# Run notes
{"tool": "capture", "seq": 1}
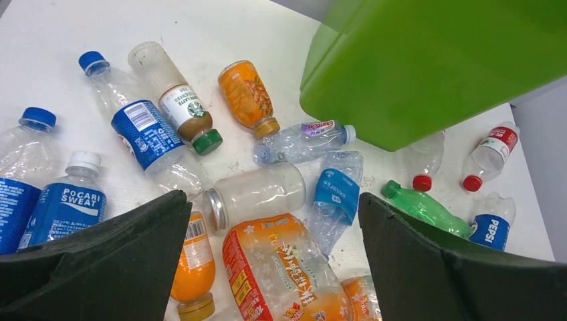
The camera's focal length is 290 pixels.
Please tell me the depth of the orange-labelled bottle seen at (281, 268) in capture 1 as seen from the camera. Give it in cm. About 31.1cm from the camera.
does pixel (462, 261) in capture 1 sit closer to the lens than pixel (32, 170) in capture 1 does yep
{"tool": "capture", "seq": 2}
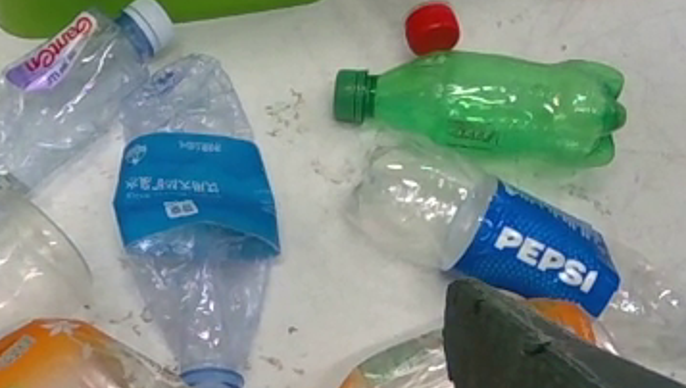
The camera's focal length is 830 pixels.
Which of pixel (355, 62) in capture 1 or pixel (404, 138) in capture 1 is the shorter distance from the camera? I'd say pixel (355, 62) in capture 1.
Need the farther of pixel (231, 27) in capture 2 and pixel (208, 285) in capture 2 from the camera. That would be pixel (231, 27) in capture 2.
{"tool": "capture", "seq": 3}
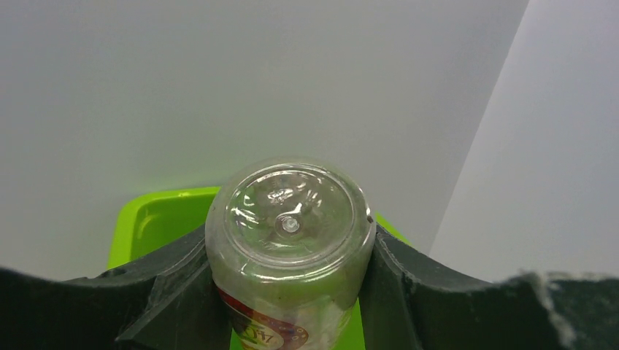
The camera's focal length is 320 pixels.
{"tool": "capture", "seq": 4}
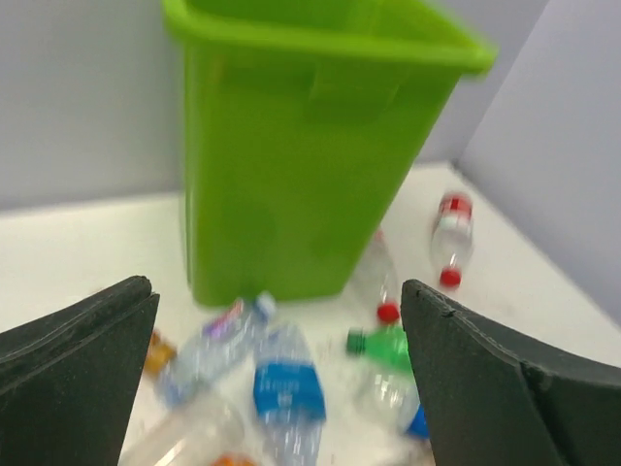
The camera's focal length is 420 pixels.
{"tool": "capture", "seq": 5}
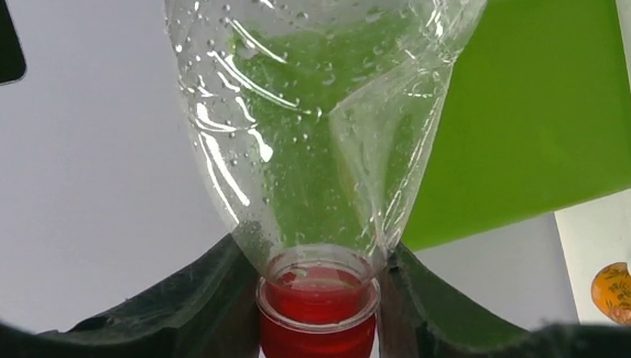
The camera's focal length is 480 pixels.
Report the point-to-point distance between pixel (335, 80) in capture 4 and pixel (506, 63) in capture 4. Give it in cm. I get 68.2cm.
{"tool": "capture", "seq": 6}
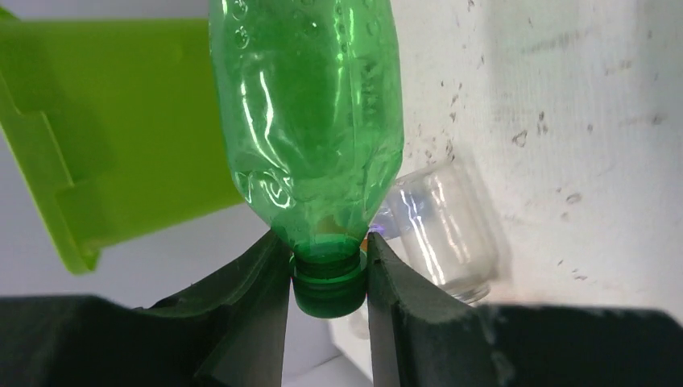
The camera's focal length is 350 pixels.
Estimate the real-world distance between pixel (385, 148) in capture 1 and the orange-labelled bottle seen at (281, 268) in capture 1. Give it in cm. roughly 35.2cm
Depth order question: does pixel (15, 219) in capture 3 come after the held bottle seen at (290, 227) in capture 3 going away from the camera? yep
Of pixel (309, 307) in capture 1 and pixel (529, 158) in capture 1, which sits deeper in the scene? Looks like pixel (529, 158) in capture 1.
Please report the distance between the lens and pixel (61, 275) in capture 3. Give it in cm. Somewhere near 36.7cm.
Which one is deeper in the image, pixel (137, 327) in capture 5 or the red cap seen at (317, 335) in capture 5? Looks like the red cap seen at (317, 335) in capture 5.
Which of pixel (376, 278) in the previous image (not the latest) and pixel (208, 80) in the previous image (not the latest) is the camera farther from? It's pixel (376, 278) in the previous image (not the latest).
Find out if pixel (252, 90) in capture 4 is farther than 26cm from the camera yep
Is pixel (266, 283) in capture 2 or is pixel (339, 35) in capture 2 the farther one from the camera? The farther one is pixel (339, 35) in capture 2.
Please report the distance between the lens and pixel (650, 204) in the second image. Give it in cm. Estimated at 53.3cm.
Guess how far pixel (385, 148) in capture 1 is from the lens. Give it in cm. Around 56.1cm.
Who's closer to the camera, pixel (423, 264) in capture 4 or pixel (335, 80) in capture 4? The closer one is pixel (335, 80) in capture 4.
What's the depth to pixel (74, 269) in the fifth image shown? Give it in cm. Estimated at 71.2cm.
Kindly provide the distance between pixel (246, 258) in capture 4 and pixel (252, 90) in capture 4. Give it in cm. ~22.2cm
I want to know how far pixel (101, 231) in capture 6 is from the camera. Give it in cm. Roughly 39.3cm.
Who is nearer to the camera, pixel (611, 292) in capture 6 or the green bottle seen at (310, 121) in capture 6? It looks like the green bottle seen at (310, 121) in capture 6 is nearer.
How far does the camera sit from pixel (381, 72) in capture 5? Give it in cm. 8.1cm.
